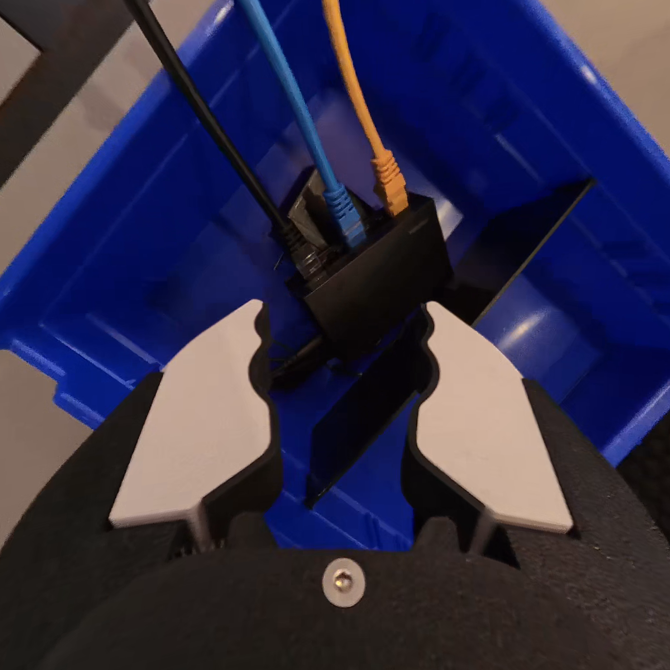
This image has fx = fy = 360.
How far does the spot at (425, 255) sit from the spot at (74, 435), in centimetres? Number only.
24.1
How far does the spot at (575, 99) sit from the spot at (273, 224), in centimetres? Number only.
12.8
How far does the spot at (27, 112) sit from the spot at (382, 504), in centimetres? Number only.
30.3
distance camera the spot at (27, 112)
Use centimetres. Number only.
20.3
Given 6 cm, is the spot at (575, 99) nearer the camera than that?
no
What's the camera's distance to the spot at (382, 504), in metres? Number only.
0.230
